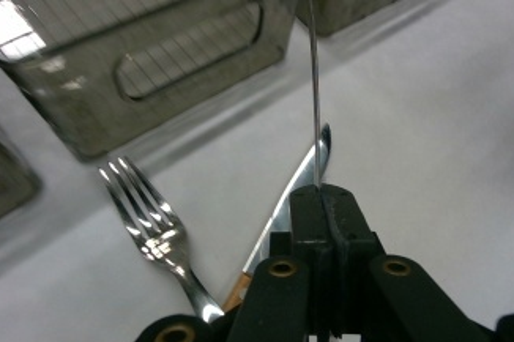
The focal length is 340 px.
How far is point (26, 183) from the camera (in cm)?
16.3
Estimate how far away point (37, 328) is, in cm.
15.1
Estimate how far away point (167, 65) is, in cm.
16.6
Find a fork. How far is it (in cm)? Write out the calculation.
Location: (148, 229)
Opposite edges: (142, 254), (182, 224)
Span in the image = sqrt((182 - 142)**2 + (254 - 224)**2) = 50 px
Actual span ~ 2.4 cm
Depth = focal length * actual span / span in the image = 340 * 2.4 / 50 = 16.3 cm
